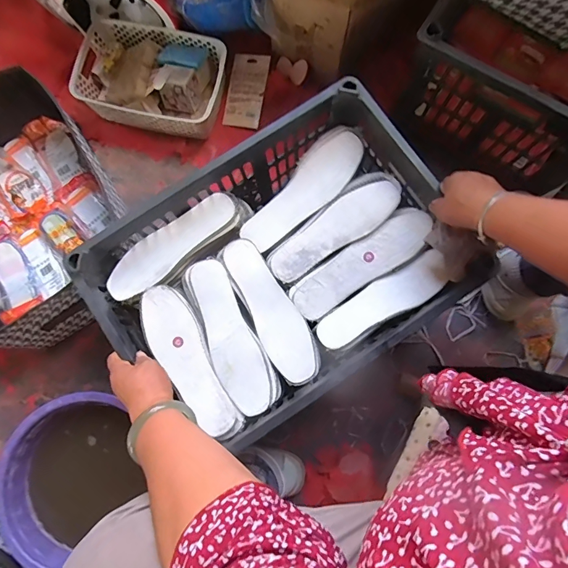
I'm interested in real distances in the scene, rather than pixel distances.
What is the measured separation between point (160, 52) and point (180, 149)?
214 millimetres

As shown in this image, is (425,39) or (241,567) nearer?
(241,567)

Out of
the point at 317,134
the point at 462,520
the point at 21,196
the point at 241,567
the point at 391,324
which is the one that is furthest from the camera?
the point at 21,196

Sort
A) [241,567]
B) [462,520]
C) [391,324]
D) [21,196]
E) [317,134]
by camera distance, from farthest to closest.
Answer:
[21,196] > [317,134] > [391,324] > [241,567] > [462,520]

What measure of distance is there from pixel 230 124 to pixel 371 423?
0.706 meters

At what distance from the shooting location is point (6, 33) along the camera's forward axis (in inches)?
37.11

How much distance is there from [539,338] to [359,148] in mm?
509

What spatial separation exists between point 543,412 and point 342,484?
0.557 metres

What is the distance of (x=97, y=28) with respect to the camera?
2.743ft

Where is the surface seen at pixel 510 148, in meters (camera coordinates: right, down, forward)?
(0.405, -0.242, 0.688)

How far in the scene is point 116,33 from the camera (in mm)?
845

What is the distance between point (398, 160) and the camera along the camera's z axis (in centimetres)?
56.0

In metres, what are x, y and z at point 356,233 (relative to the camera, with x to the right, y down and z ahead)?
(0.109, -0.077, 0.580)

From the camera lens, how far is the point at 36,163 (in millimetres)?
815

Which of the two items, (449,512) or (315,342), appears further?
(315,342)

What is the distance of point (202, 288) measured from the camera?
0.573 m

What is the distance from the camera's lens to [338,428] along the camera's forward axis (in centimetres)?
74.8

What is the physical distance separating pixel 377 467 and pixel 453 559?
603 millimetres

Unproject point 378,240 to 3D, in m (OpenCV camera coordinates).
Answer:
(0.143, -0.065, 0.580)

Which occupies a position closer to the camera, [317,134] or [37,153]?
[317,134]

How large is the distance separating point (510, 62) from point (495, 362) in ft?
2.052

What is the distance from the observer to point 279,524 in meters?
0.273

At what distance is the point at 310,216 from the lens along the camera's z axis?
0.601 meters
